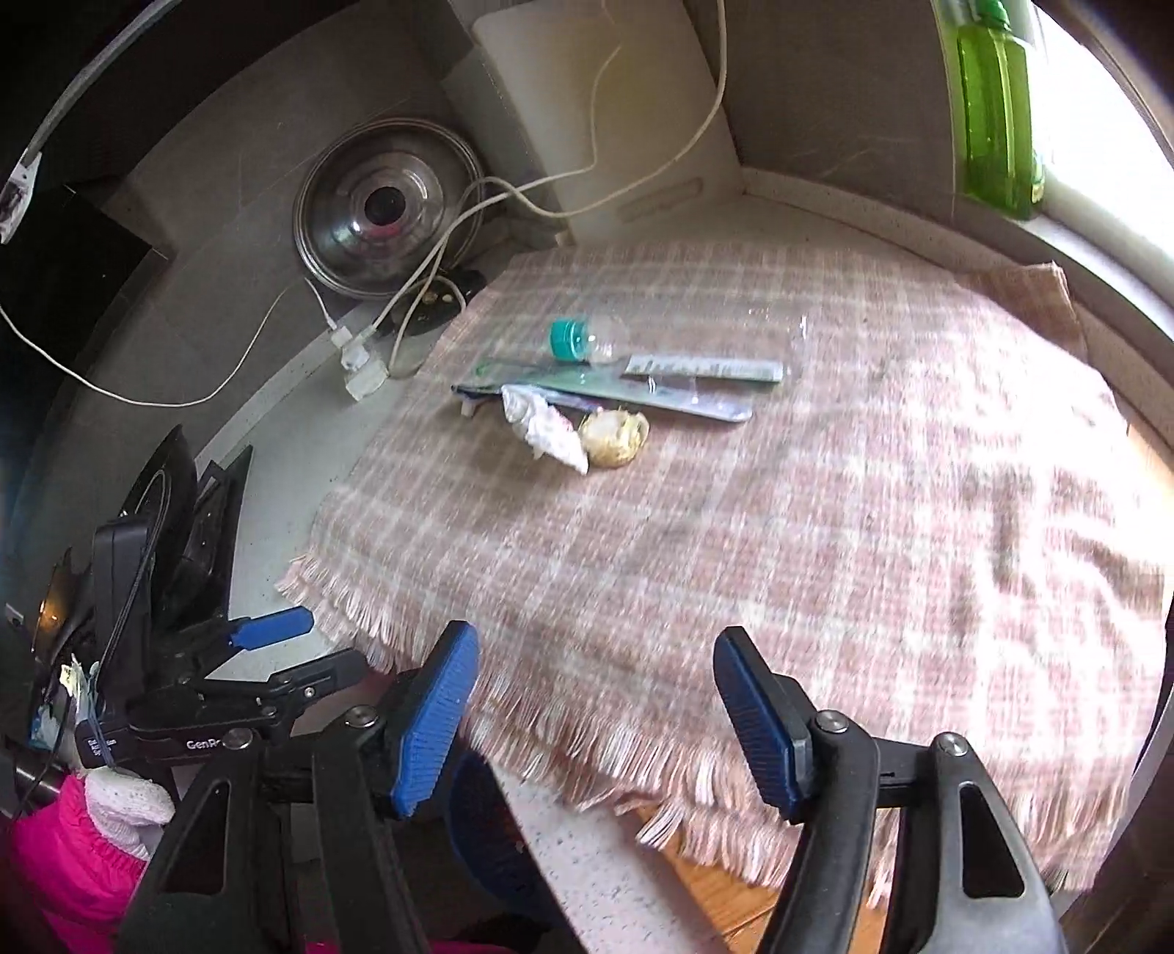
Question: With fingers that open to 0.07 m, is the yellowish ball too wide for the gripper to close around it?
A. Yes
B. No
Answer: B

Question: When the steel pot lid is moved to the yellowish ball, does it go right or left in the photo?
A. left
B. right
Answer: B

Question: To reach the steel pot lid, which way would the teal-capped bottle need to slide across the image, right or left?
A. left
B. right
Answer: A

